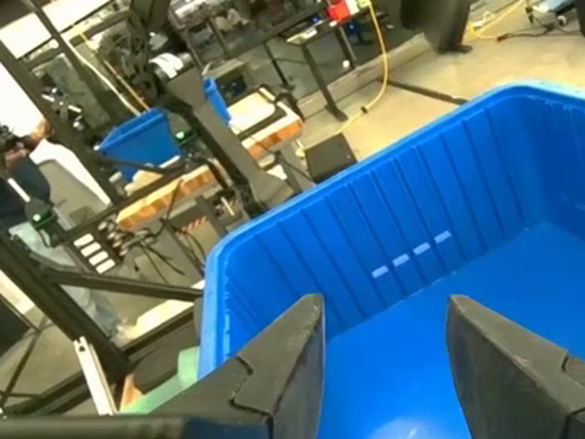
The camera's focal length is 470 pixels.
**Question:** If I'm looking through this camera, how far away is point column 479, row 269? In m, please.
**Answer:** 0.578 m

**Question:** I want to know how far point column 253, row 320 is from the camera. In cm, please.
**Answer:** 49.2 cm

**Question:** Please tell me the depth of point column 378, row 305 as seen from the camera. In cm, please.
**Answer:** 60.6 cm

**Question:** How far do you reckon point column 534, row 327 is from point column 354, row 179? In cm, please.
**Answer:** 25.8 cm

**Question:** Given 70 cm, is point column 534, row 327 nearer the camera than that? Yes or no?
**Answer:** yes

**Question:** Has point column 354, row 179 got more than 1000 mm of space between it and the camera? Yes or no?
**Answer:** no

